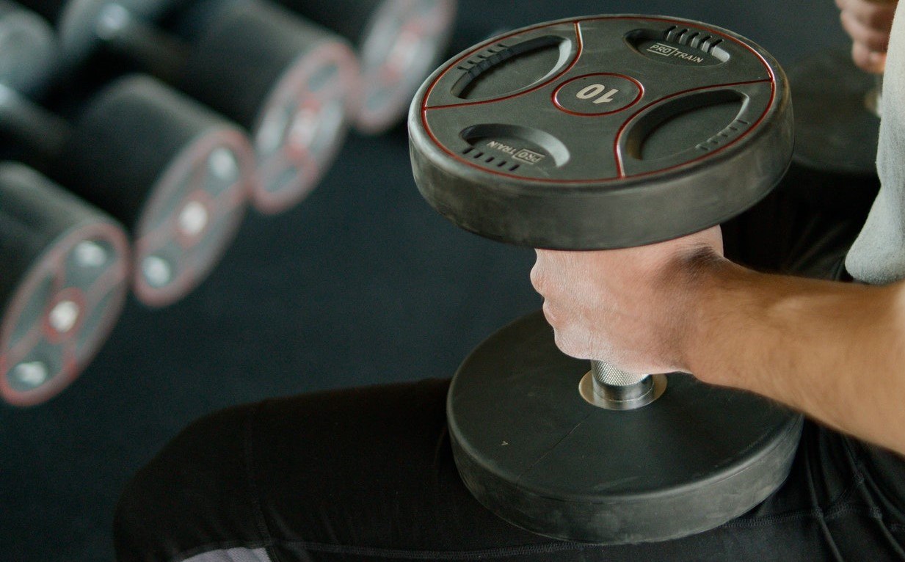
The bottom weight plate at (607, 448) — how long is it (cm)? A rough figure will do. around 15 centimetres
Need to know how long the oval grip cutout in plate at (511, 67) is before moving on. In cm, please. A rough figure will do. around 6 centimetres
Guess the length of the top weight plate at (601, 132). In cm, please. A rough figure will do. around 16 centimetres
